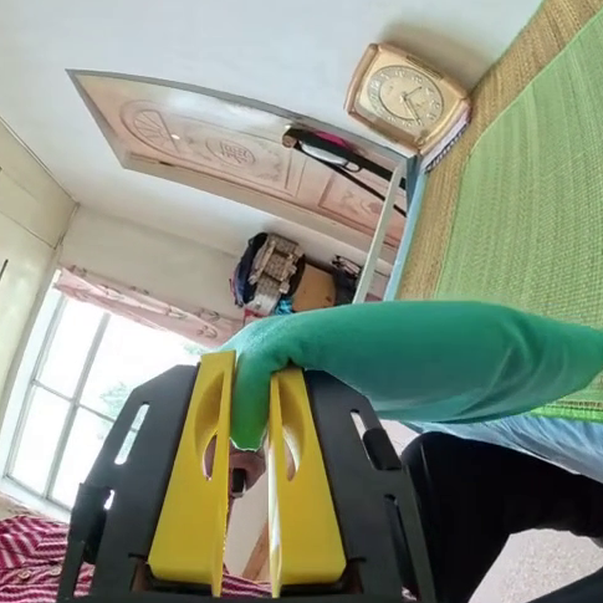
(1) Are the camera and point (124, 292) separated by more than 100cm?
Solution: yes
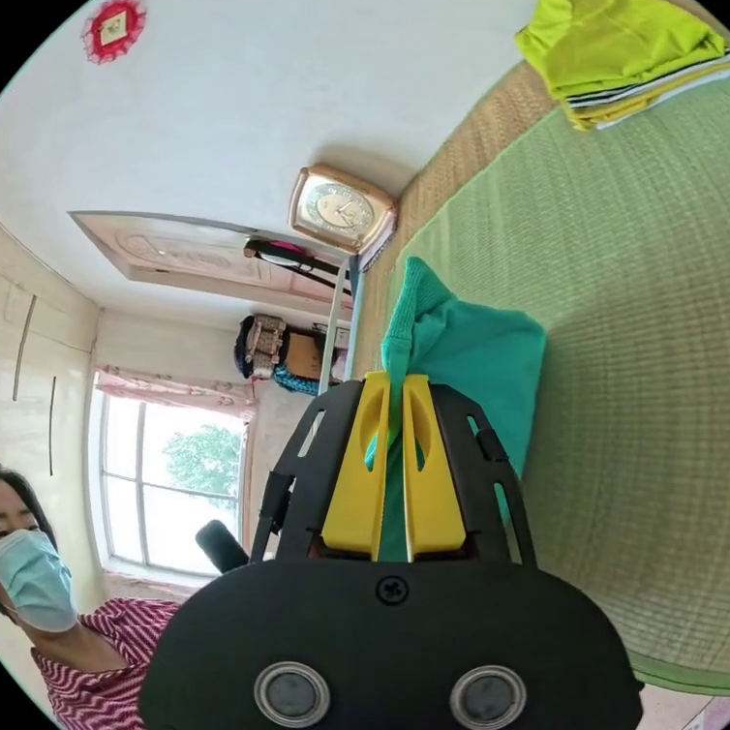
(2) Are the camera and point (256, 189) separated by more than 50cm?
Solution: yes
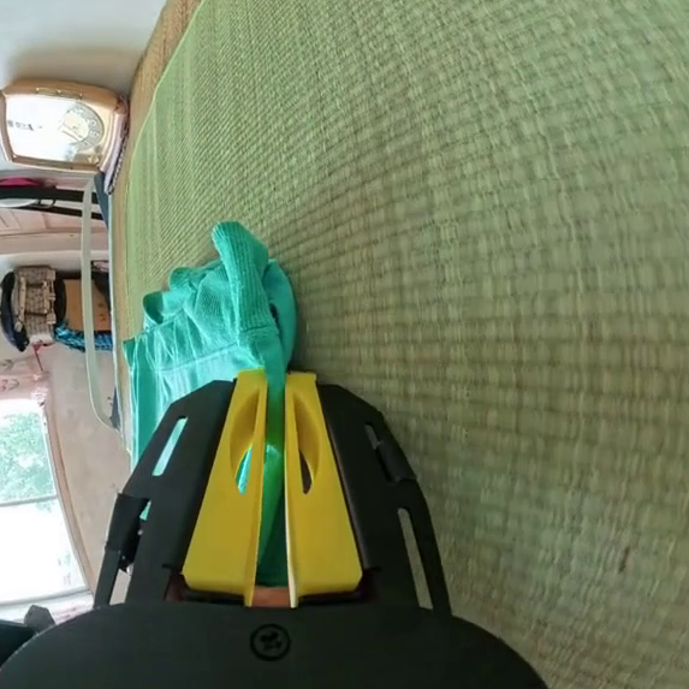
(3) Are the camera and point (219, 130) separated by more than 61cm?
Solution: no
